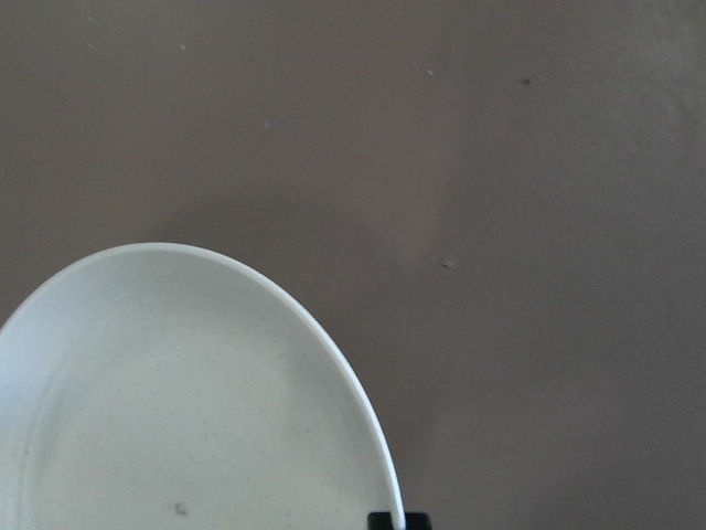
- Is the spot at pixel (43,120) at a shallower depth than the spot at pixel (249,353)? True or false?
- false
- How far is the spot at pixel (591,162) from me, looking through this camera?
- 23 cm
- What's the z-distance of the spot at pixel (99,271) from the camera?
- 20 cm
